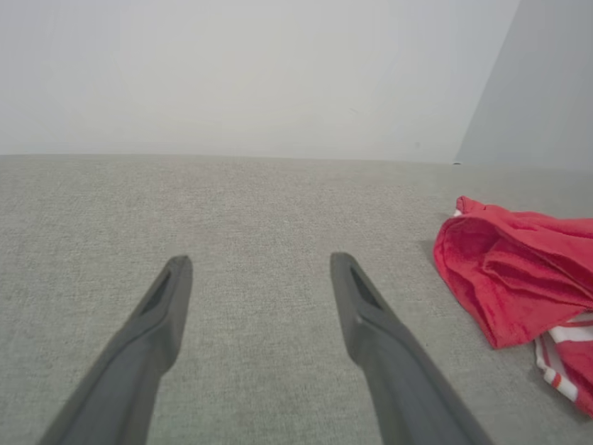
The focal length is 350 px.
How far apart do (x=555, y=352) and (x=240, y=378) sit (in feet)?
0.649

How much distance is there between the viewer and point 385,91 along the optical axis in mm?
642

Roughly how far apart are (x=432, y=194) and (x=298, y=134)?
333 mm

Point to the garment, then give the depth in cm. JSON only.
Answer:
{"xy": [579, 280], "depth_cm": 22.5}

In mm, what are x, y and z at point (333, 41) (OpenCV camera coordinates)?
(62, -305, 566)

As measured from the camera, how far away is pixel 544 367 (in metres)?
0.221

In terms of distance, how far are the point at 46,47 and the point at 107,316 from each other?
48.2cm

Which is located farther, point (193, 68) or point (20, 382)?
point (193, 68)

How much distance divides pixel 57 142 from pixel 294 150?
41.9 centimetres

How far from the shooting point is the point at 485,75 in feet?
2.216

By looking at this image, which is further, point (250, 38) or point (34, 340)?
point (250, 38)

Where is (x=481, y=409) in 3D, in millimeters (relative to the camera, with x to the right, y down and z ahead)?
(101, 103, 199)

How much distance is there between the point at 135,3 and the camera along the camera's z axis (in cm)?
46.1

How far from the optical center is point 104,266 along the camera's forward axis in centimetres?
23.3

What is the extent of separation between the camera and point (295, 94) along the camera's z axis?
0.602 meters

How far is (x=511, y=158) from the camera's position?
73.1cm

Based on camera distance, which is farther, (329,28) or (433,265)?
(329,28)

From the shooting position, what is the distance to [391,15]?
564mm
